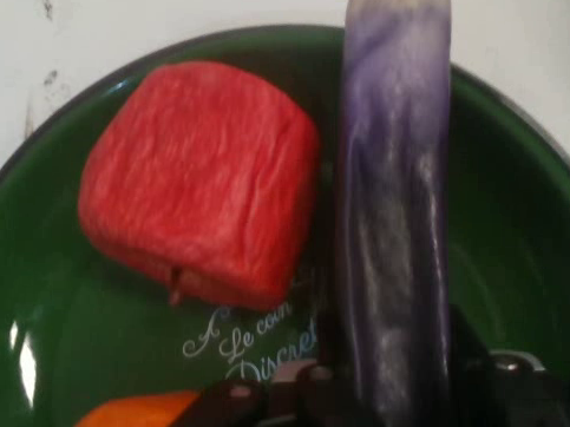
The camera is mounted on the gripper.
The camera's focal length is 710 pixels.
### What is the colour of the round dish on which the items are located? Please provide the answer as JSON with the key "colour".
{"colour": "green"}

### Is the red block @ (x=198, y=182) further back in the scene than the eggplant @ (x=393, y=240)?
yes

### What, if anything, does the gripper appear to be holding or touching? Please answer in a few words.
A long purple eggplant

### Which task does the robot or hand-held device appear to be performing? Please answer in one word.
Manipulation

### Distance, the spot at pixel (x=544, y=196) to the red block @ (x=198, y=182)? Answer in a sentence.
The real-world distance between the spot at pixel (x=544, y=196) and the red block @ (x=198, y=182) is approximately 10.3 centimeters.

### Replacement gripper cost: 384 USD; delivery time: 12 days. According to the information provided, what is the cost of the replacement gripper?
The replacement gripper costs 384 USD.

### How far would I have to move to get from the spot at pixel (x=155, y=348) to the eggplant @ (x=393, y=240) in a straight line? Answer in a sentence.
Taking depth into account, the spot at pixel (x=155, y=348) and the eggplant @ (x=393, y=240) are 12.0 centimeters apart.

